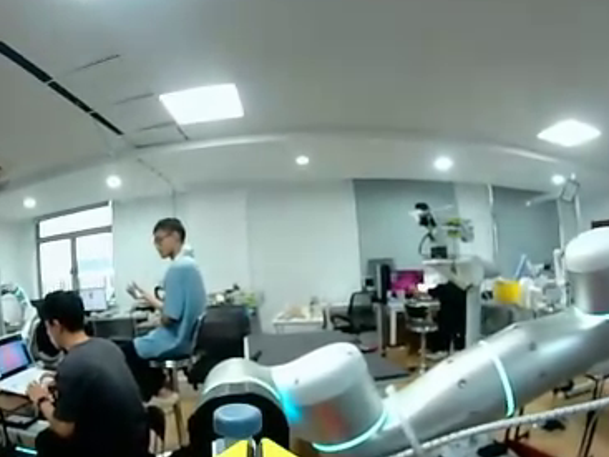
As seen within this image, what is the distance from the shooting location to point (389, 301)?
4625 millimetres

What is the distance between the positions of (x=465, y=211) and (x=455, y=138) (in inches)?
83.80

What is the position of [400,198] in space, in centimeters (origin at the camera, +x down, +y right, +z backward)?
(-50.7, 149.7, -537.7)

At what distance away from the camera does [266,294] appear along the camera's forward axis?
4861 millimetres

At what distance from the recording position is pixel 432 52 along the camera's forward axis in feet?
7.090

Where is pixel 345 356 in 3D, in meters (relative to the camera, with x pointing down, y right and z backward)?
(0.139, 0.049, -0.372)

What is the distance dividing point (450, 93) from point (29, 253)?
6461mm

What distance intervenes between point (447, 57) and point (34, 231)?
6.365 meters

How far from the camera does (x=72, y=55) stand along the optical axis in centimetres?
163.5

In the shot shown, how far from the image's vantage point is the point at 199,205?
4941mm

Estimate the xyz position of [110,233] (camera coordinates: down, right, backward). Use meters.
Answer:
(-0.039, -2.951, -4.858)

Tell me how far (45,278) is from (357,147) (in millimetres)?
5182

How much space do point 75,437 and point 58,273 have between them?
4.775 metres

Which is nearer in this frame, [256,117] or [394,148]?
[256,117]

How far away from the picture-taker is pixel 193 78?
7.728ft

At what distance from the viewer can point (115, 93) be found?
7.422 ft

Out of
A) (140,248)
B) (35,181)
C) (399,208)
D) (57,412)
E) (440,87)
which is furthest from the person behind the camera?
(399,208)

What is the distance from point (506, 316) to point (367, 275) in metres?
2.150

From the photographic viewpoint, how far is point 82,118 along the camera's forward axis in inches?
96.33

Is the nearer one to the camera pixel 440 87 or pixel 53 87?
pixel 53 87

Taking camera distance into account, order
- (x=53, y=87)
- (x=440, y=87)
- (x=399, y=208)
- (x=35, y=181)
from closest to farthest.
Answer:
1. (x=53, y=87)
2. (x=440, y=87)
3. (x=35, y=181)
4. (x=399, y=208)

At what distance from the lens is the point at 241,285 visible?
483.3 cm

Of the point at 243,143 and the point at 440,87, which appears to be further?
the point at 243,143
